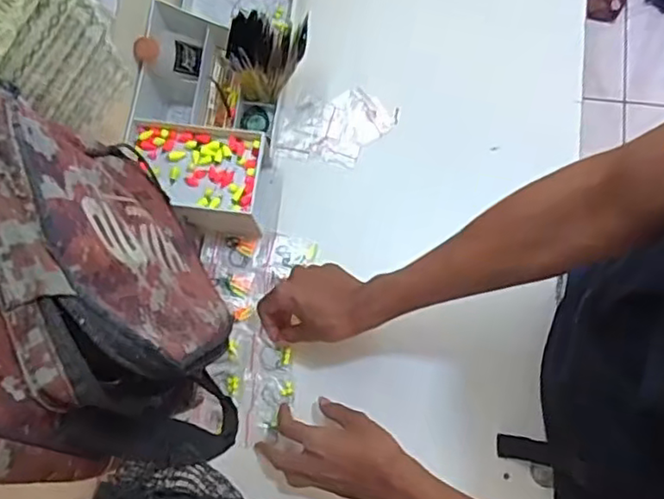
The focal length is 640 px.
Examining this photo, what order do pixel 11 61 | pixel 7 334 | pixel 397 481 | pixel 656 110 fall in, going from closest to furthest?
1. pixel 7 334
2. pixel 11 61
3. pixel 397 481
4. pixel 656 110

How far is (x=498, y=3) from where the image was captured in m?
0.899

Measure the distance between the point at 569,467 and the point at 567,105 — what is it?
0.611m

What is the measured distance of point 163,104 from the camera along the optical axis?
0.755 metres

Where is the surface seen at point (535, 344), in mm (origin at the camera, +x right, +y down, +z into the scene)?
(203, 95, 632)

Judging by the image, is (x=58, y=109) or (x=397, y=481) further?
(x=397, y=481)

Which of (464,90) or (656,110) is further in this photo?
(656,110)

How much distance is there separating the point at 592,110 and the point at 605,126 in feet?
0.155

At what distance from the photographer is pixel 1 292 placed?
22.6 centimetres

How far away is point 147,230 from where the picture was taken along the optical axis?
0.369 m

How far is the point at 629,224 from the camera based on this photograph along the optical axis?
41.0cm

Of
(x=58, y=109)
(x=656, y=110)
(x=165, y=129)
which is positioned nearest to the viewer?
(x=58, y=109)

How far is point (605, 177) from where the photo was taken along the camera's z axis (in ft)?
1.341

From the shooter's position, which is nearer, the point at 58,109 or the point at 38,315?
the point at 38,315

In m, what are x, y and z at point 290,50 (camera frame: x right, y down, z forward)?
(-0.045, -0.215, 0.688)

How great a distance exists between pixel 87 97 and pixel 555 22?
0.704m

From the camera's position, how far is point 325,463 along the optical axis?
23.00 inches

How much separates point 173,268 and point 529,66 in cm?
76.1

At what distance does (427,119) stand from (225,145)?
480mm

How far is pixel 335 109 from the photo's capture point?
75.3cm

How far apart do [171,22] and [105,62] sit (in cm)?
28.3

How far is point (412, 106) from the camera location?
103.9 cm

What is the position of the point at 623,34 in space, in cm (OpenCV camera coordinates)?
(70.2, -51.6, 152.8)
